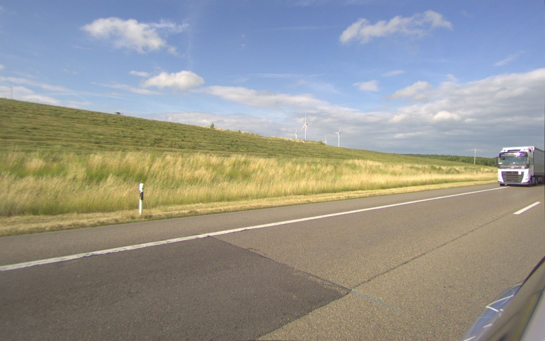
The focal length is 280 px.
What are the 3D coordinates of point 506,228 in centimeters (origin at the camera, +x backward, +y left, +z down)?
(-713, -603, 149)

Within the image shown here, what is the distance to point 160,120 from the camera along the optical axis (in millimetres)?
76202

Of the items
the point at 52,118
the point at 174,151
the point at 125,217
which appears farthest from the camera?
the point at 52,118

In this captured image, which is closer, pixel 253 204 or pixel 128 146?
pixel 253 204

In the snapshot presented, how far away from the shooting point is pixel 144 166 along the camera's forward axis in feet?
63.4

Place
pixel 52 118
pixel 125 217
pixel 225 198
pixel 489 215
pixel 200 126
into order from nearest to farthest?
pixel 125 217, pixel 489 215, pixel 225 198, pixel 52 118, pixel 200 126

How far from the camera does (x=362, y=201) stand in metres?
13.6

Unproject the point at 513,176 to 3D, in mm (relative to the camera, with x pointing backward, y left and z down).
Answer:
(-27924, -24189, 876)

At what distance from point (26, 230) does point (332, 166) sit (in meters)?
32.6

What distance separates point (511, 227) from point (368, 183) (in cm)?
1541

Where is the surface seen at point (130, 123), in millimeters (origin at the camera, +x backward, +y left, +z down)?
(-55545, 27188, -8363)

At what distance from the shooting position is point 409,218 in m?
8.48

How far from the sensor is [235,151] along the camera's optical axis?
43084mm

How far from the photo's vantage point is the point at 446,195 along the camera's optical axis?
1656 cm

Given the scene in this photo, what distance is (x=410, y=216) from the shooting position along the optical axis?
29.2ft

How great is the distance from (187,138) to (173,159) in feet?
79.0

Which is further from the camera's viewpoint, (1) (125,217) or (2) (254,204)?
(2) (254,204)

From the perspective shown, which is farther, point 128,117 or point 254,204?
point 128,117

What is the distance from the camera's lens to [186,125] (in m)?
72.6

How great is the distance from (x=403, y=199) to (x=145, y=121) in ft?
201

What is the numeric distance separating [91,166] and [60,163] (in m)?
1.76

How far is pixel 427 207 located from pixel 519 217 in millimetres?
2786

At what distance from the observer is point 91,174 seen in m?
17.0
